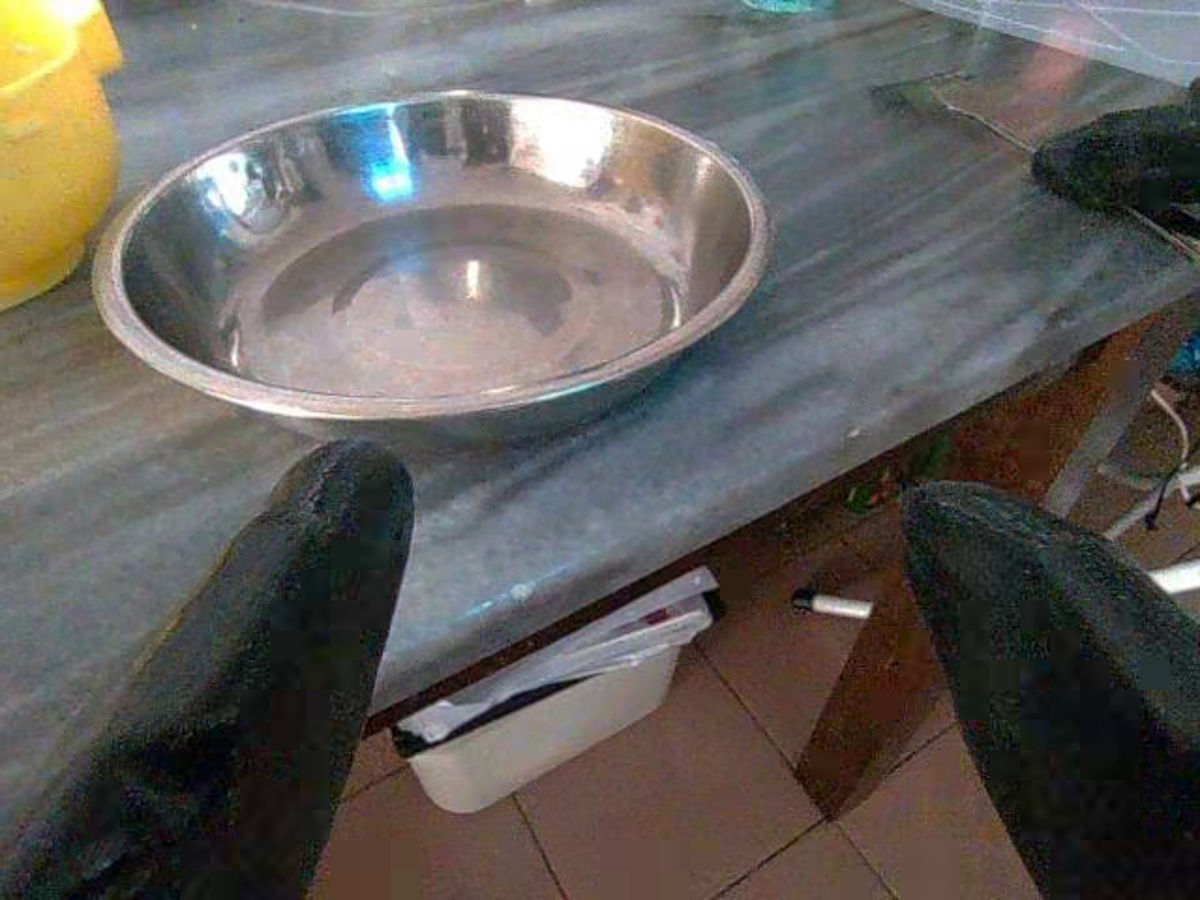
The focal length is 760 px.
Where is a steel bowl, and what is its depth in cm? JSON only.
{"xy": [435, 267], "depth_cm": 22.6}
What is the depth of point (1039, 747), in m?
0.07
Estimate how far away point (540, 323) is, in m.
0.21
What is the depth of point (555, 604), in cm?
15.6
